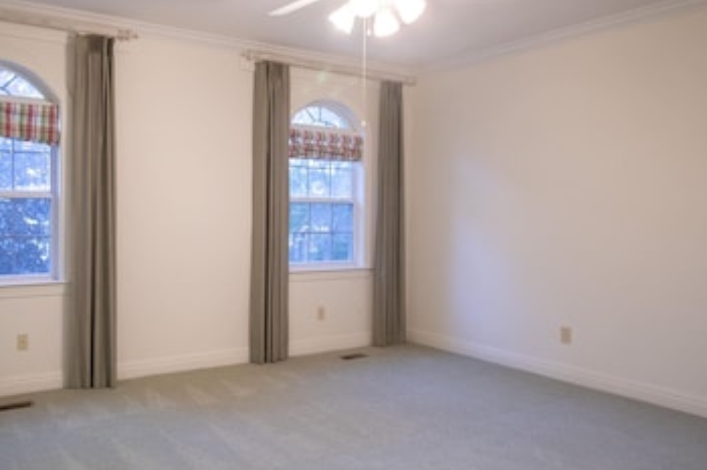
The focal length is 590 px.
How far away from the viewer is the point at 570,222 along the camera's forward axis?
474 cm

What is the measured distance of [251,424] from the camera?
338 centimetres

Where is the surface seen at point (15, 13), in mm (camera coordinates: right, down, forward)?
(-2161, -1430, 3439)

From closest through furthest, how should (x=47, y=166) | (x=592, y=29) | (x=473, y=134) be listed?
1. (x=47, y=166)
2. (x=592, y=29)
3. (x=473, y=134)

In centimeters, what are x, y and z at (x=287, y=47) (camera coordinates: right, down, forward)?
(-56, -153, 479)

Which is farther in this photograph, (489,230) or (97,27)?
(489,230)

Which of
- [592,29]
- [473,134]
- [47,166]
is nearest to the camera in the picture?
[47,166]

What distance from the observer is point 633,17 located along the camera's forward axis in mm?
4302

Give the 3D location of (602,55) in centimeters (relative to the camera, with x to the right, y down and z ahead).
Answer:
(168, -126, 453)

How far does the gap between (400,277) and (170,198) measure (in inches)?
91.6

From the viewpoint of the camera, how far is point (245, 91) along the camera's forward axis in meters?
4.62

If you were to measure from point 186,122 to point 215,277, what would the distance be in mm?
1221

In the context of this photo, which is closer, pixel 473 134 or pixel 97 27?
pixel 97 27

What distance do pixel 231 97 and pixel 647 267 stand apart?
10.3ft

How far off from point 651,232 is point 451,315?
1.75m

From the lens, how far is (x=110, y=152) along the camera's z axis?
3812 millimetres

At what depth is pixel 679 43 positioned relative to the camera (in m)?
4.19

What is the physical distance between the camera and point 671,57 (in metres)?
4.23

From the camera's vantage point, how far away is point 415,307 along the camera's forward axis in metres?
5.80

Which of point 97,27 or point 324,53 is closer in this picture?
point 97,27

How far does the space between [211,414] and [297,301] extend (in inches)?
67.0

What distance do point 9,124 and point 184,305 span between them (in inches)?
70.9

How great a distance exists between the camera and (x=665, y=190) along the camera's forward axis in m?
4.29
